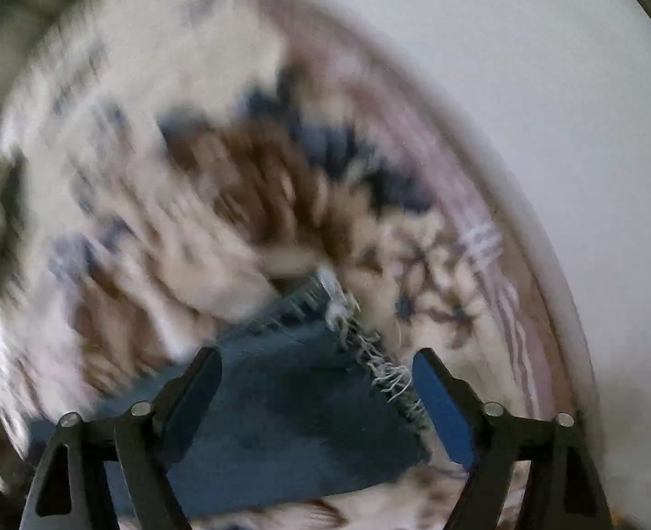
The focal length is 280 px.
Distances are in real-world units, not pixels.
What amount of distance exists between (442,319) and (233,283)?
128mm

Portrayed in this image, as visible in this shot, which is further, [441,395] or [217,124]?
[217,124]

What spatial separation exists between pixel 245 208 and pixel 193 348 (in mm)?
102

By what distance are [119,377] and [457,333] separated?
277 millimetres

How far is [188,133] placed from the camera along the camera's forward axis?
0.179 meters

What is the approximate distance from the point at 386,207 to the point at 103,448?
171 millimetres

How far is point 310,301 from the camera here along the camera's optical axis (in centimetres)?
15.3

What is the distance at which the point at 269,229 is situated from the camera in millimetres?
169

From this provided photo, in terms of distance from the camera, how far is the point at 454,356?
0.145 meters

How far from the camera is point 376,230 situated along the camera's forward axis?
0.162m

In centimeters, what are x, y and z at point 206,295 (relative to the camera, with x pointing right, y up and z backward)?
(-7.9, -2.0, -17.6)

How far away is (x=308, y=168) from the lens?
0.546 ft

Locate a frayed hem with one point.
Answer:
(376, 358)

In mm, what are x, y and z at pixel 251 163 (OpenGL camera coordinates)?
(-47, 66, -170)

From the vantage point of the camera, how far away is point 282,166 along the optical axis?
16.8cm

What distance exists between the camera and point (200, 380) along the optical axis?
8.4 centimetres

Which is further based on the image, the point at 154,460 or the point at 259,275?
the point at 259,275
